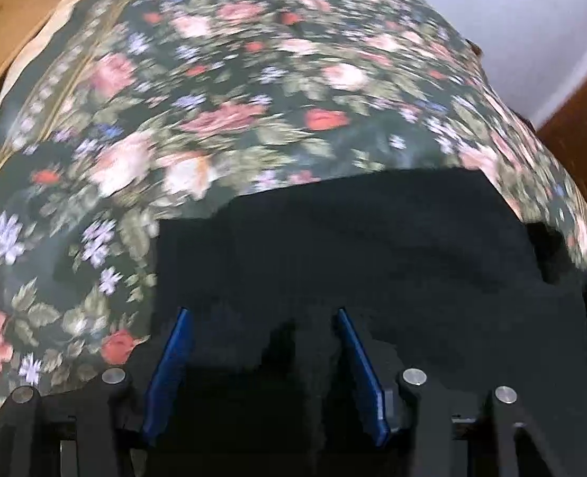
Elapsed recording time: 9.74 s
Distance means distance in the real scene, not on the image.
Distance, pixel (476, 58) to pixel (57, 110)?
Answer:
Approximately 76.0cm
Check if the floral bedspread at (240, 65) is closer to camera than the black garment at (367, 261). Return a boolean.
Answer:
False
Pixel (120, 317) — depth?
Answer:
Approximately 13.6cm
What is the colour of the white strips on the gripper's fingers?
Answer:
Blue
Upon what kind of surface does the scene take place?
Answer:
The scene takes place on a surface covered with patterned fabric.
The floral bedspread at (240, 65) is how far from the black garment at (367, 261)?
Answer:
Approximately 22.8cm
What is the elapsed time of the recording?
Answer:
9.74 seconds
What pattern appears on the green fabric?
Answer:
A floral print with leaves
